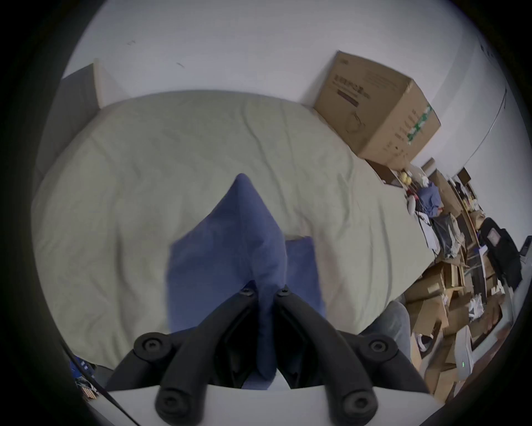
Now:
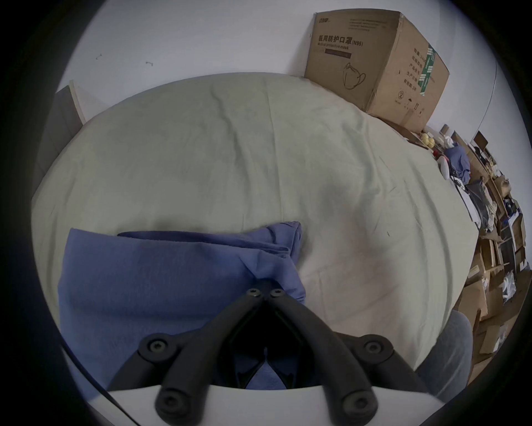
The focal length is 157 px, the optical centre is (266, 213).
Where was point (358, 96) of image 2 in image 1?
[355, 140]
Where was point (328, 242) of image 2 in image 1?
[322, 250]
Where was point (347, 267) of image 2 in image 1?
[329, 262]
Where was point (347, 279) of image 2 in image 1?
[329, 267]
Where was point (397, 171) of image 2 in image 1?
[366, 212]
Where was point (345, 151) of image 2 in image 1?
[336, 198]
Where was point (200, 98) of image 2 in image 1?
[239, 128]
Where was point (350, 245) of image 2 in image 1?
[331, 252]
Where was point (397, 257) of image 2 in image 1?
[354, 261]
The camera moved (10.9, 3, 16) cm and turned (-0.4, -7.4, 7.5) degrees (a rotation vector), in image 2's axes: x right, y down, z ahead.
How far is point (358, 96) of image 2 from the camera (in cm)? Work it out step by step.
Same point in image 1: (355, 140)
Lens distortion: too large to triangulate
Depth by eye ≈ 43.1 cm
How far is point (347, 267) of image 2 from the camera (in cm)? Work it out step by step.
Same point in image 1: (329, 262)
Lens distortion: too large to triangulate
Depth by eye ≈ 12.6 cm
